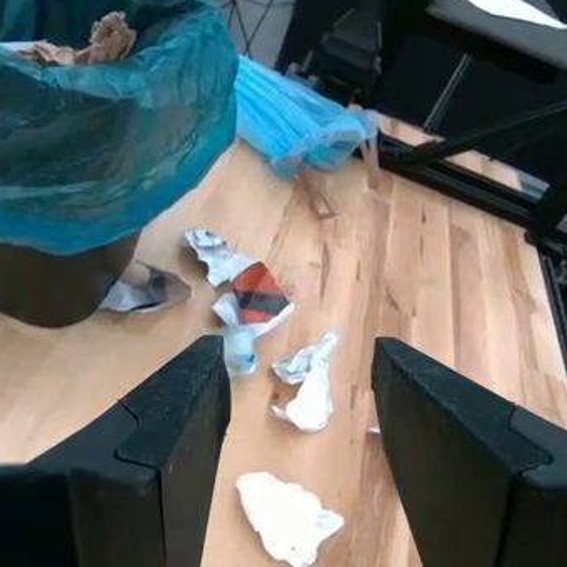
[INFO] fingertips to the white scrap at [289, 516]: 0.312 metres
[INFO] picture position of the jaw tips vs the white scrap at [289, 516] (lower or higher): higher
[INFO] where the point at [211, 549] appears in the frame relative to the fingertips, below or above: below
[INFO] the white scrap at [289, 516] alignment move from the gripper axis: right: 0.014 metres, then down: 0.236 metres
